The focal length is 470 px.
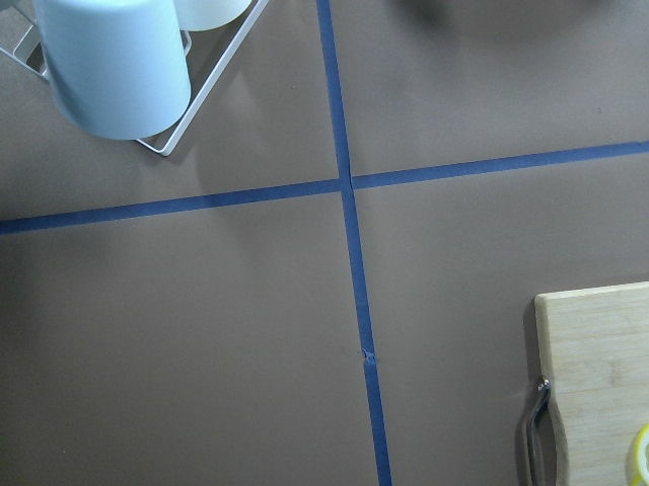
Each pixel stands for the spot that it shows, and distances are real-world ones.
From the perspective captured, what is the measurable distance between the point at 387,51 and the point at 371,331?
21.7cm

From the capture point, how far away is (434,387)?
1.194ft

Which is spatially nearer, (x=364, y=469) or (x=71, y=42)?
(x=71, y=42)

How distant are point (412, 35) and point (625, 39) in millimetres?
170

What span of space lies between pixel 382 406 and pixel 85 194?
27.8cm

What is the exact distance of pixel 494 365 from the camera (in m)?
0.366

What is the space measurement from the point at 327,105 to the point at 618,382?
0.304m

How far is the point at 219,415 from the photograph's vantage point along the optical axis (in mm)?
359

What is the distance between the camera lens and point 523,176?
0.367m

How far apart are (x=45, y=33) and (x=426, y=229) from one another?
10.61 inches

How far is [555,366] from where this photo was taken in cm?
35.2

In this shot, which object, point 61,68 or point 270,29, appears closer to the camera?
point 61,68

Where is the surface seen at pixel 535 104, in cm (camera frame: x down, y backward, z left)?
(-11.0, -36.8, -16.5)

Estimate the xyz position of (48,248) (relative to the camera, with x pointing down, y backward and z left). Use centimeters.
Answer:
(0.2, -35.5, 20.9)

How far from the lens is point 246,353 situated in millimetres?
360

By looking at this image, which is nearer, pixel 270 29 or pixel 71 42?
pixel 71 42

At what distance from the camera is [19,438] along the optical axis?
1.159 feet

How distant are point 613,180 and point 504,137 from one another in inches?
3.66

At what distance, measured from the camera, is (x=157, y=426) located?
35.7 centimetres

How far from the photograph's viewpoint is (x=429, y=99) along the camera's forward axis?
0.365 meters

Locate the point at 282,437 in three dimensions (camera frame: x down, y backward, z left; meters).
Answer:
(0.147, -0.360, 0.032)
